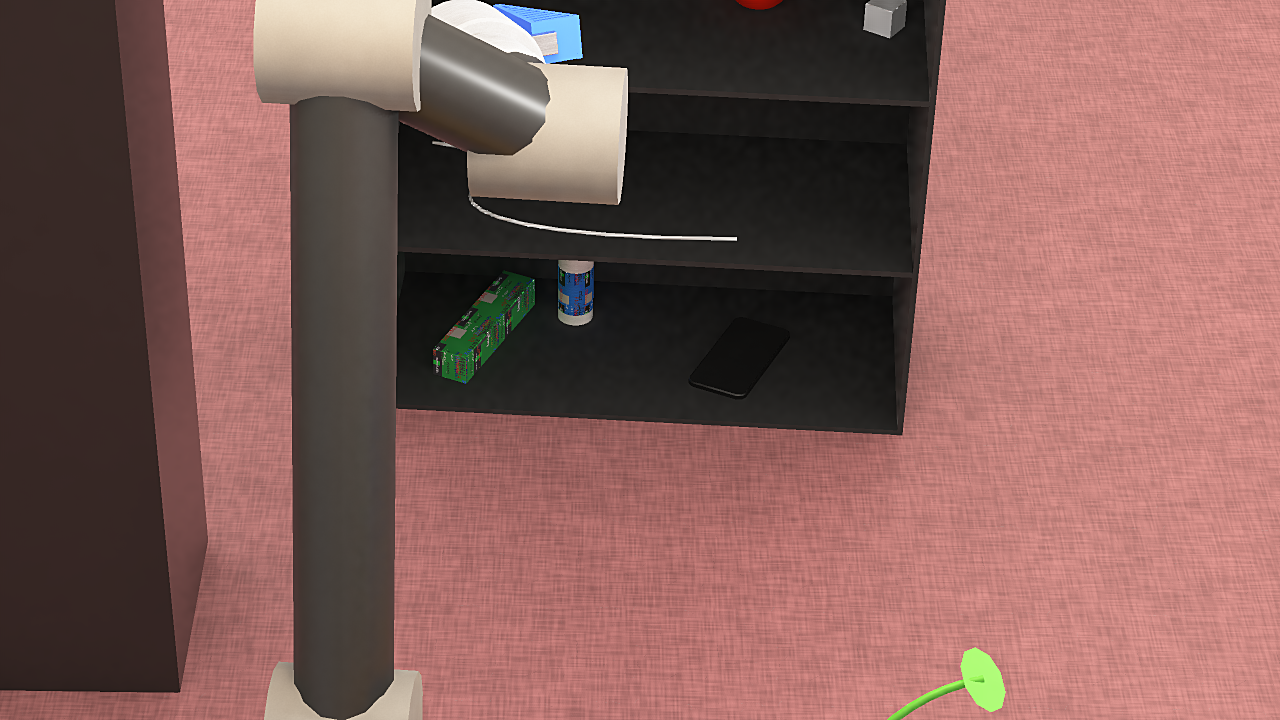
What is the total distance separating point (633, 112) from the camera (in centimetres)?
352.5

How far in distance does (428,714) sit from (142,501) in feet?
1.293

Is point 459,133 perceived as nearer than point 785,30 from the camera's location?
Yes

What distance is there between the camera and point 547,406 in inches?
135.82

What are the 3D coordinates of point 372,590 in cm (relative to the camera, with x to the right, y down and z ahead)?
(-14.8, 12.7, 154.4)

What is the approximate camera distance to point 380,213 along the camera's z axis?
1463 mm

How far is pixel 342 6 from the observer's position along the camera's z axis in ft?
4.626

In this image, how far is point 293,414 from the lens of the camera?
1516 millimetres

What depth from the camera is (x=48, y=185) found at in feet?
8.668

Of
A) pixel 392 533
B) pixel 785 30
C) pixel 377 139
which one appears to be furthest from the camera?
pixel 785 30

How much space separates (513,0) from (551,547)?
2.139 feet

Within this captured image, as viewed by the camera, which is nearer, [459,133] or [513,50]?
[459,133]

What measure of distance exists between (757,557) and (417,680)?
1.654m

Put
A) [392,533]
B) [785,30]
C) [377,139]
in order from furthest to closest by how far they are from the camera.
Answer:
[785,30]
[392,533]
[377,139]

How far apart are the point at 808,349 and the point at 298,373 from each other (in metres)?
2.100

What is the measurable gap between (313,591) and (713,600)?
165.6 centimetres

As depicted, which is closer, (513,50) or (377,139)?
(377,139)

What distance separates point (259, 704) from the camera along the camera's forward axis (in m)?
3.012

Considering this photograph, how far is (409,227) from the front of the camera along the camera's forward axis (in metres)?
3.345

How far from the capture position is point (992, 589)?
319.9cm

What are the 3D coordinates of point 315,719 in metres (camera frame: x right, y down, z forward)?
(-0.182, 0.201, 1.569)

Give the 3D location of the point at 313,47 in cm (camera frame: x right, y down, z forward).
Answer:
(-16.5, -15.8, 141.1)

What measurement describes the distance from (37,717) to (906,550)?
1.002 meters
